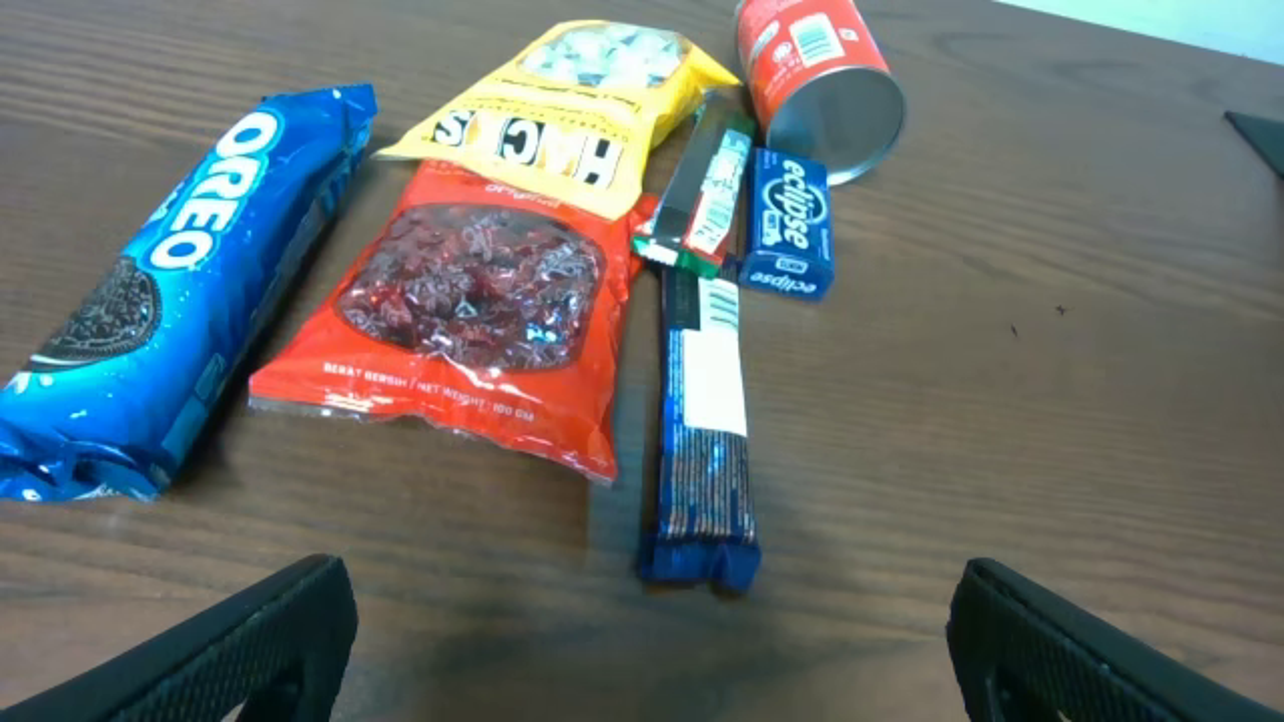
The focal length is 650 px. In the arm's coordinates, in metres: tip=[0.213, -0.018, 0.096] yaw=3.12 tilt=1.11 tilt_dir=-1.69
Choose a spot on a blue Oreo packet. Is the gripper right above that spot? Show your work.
Blue Oreo packet: pixel (109, 400)
Where the gripper would land: (563, 714)
Error right in the image ~ -0.128 m
Error up in the image ~ 0.062 m
Image right, in the arm's axes = (cos(yaw), sin(yaw)) = (cos(3.12), sin(3.12)) = (-1.000, 0.022)
Image up, in the arm's axes = (-sin(yaw), cos(yaw)) = (-0.022, -1.000)
Move = error right * image right + error up * image up = -0.128 * (-1.000, 0.022) + 0.062 * (-0.022, -1.000) = (0.127, -0.065) m
Goal = tip + move = (0.213, -0.018) + (0.127, -0.065) = (0.340, -0.083) m
Distance to move = sqrt(0.127**2 + (-0.065)**2) = 0.143 m
Lined up (within 0.02 m)? 0.143 >= 0.02, so no
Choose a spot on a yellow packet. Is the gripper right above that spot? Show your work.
Yellow packet: pixel (558, 121)
Where the gripper would land: (563, 714)
Error right in the image ~ -0.025 m
Error up in the image ~ 0.222 m
Image right, in the arm's axes = (cos(yaw), sin(yaw)) = (cos(3.12), sin(3.12)) = (-1.000, 0.022)
Image up, in the arm's axes = (-sin(yaw), cos(yaw)) = (-0.022, -1.000)
Move = error right * image right + error up * image up = -0.025 * (-1.000, 0.022) + 0.222 * (-0.022, -1.000) = (0.020, -0.223) m
Goal = tip + move = (0.213, -0.018) + (0.020, -0.223) = (0.233, -0.241) m
Distance to move = sqrt(0.020**2 + (-0.223)**2) = 0.224 m
Lined up (within 0.02 m)? 0.224 >= 0.02, so no
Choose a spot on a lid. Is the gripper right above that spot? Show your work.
Lid: pixel (839, 119)
Where the gripper would land: (563, 714)
Error right in the image ~ 0.108 m
Error up in the image ~ 0.254 m
Image right, in the arm's axes = (cos(yaw), sin(yaw)) = (cos(3.12), sin(3.12)) = (-1.000, 0.022)
Image up, in the arm's axes = (-sin(yaw), cos(yaw)) = (-0.022, -1.000)
Move = error right * image right + error up * image up = 0.108 * (-1.000, 0.022) + 0.254 * (-0.022, -1.000) = (-0.114, -0.252) m
Goal = tip + move = (0.213, -0.018) + (-0.114, -0.252) = (0.099, -0.270) m
Distance to move = sqrt((-0.114)**2 + (-0.252)**2) = 0.277 m
Lined up (within 0.02 m)? 0.277 >= 0.02, so no
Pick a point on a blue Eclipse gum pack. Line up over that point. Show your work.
Blue Eclipse gum pack: pixel (787, 269)
Where the gripper would land: (563, 714)
Error right in the image ~ 0.079 m
Error up in the image ~ 0.171 m
Image right, in the arm's axes = (cos(yaw), sin(yaw)) = (cos(3.12), sin(3.12)) = (-1.000, 0.022)
Image up, in the arm's axes = (-sin(yaw), cos(yaw)) = (-0.022, -1.000)
Move = error right * image right + error up * image up = 0.079 * (-1.000, 0.022) + 0.171 * (-0.022, -1.000) = (-0.083, -0.169) m
Goal = tip + move = (0.213, -0.018) + (-0.083, -0.169) = (0.130, -0.187) m
Distance to move = sqrt((-0.083)**2 + (-0.169)**2) = 0.188 m
Lined up already (within 0.02 m)? 0.188 >= 0.02, so no
